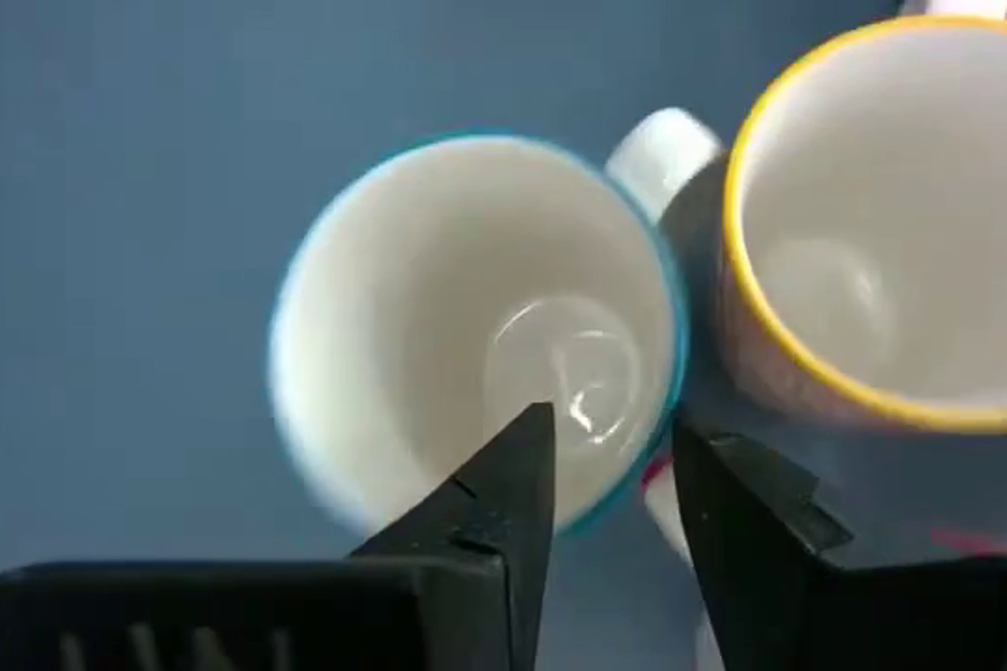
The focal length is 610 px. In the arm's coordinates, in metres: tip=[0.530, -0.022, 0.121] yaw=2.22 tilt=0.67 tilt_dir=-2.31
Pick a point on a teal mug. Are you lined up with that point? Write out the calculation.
Teal mug: pixel (480, 336)
Going straight down, the gripper lands at: (630, 442)
Gap right in the image ≈ -0.042 m
Gap up in the image ≈ 0.033 m
Image right, in the arm's axes = (cos(yaw), sin(yaw)) = (cos(2.22), sin(2.22)) = (-0.605, 0.797)
Image up, in the arm's axes = (-sin(yaw), cos(yaw)) = (-0.797, -0.605)
Move = gap right * image right + gap up * image up = -0.042 * (-0.605, 0.797) + 0.033 * (-0.797, -0.605) = (-0.001, -0.053) m
Target = tip + move = (0.530, -0.022) + (-0.001, -0.053) = (0.529, -0.075) m
Distance to move = sqrt((-0.001)^2 + (-0.053)^2) = 0.053 m
Lined up (within 0.02 m)? 0.053 >= 0.02, so no
